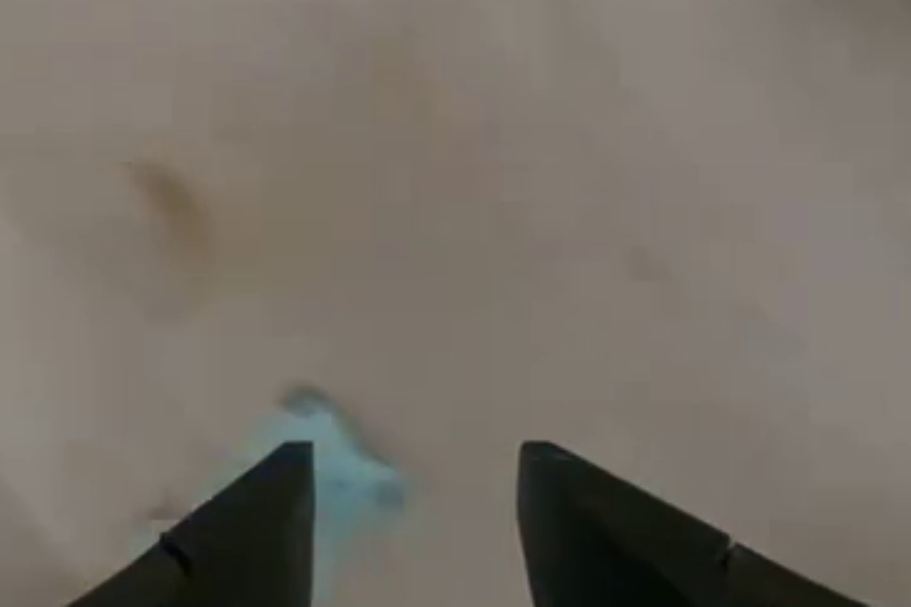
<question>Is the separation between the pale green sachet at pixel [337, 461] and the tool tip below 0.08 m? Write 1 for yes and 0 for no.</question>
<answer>1</answer>
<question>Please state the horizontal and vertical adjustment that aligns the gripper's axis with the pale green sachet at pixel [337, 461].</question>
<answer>left 0.011 m / down 0.031 m</answer>
